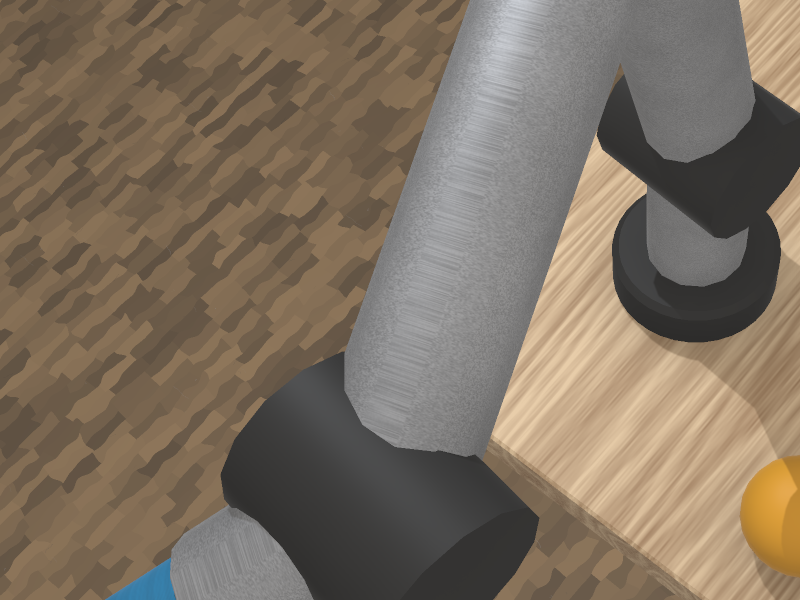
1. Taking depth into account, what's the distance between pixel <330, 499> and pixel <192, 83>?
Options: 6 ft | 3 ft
6 ft
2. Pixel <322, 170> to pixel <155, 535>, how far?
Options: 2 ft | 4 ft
2 ft
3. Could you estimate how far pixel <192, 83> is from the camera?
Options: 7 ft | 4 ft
7 ft
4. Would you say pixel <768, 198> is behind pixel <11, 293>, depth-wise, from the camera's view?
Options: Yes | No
No
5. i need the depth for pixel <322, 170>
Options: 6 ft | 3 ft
6 ft
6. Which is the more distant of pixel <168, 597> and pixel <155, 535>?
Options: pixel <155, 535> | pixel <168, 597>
pixel <155, 535>
